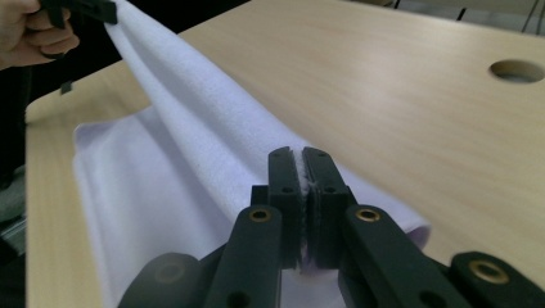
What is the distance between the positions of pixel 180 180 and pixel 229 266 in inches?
9.99

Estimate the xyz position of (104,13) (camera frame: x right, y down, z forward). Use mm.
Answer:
(-178, -150, 295)

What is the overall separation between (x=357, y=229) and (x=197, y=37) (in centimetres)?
59.5

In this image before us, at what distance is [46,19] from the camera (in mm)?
319

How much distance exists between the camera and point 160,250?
0.785ft

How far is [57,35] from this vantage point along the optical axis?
33.8cm

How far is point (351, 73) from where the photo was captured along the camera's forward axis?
0.367 metres

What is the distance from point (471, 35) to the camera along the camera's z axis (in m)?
0.375

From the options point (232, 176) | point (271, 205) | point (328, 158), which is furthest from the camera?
point (232, 176)

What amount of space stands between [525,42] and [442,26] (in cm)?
10.2

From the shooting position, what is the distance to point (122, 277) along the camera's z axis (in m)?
0.231

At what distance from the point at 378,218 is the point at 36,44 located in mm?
445

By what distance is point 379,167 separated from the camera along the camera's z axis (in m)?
0.253

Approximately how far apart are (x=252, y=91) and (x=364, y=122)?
16.4 cm

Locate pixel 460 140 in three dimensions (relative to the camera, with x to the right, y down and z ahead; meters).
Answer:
(0.174, -0.012, 0.256)

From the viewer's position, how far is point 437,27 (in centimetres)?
40.7

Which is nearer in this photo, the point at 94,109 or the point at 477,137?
the point at 477,137

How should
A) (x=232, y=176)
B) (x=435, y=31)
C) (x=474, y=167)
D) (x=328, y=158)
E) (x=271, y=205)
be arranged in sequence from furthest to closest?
(x=435, y=31), (x=474, y=167), (x=232, y=176), (x=328, y=158), (x=271, y=205)

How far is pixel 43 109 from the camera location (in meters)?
0.484

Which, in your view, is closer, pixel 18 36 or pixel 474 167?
pixel 474 167

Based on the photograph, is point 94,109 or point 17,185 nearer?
point 94,109

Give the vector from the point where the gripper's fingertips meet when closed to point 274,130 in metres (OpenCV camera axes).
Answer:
(-0.008, -0.019, 0.035)

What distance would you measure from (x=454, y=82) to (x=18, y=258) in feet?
1.958

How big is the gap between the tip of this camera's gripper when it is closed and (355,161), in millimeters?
167

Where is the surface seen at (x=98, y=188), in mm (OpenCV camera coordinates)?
(-196, 39, 314)

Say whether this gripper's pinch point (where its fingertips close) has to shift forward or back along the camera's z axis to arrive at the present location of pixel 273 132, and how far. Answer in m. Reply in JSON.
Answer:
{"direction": "forward", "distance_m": 0.034}

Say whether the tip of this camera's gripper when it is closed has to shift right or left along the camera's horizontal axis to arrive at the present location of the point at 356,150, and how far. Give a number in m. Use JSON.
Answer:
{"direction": "right", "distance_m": 0.074}
